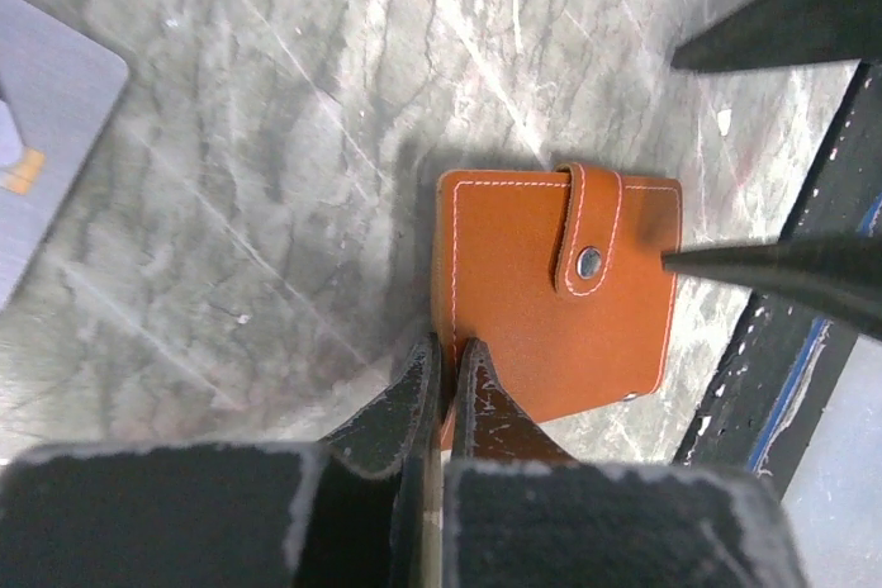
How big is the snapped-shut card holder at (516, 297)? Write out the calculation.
Real size ≈ 7.9 cm
Edges: (546, 421), (562, 166)
Apparent size = √((562 − 546)² + (421 − 166)²) = 256 px
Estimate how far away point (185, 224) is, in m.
0.117
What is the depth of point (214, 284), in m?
0.124
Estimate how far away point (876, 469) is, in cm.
42.0
